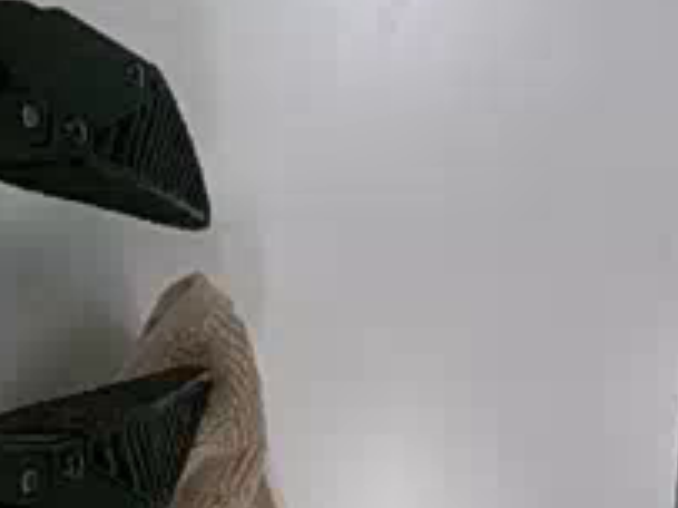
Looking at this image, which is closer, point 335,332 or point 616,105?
point 335,332

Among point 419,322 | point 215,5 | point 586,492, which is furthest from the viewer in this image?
point 586,492

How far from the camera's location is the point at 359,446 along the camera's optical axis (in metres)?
0.304

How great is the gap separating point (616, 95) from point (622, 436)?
195 mm

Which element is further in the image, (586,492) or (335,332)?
(586,492)

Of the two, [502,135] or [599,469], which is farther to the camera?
[599,469]

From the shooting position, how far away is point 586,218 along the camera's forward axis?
36.6cm

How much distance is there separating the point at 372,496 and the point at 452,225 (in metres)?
0.123

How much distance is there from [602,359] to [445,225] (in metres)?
0.139

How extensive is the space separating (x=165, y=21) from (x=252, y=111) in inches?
1.56

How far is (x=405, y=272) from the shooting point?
12.14 inches

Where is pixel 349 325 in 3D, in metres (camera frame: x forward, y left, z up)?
(0.297, -0.005, -0.029)

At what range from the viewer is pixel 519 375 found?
0.351m

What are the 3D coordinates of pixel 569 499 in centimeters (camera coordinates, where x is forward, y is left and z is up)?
(38.0, -12.7, -13.6)

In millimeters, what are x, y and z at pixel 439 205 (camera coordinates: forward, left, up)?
(314, -44, 21)

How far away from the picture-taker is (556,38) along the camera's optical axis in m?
0.341

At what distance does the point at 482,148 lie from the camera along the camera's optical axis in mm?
324

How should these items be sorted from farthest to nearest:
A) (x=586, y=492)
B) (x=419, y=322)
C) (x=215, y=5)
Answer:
(x=586, y=492) > (x=419, y=322) > (x=215, y=5)

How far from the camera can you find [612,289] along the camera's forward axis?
383 millimetres

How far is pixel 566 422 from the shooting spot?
373mm

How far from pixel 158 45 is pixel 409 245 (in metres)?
0.123

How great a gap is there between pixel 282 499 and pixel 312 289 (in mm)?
84

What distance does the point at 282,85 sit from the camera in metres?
0.271
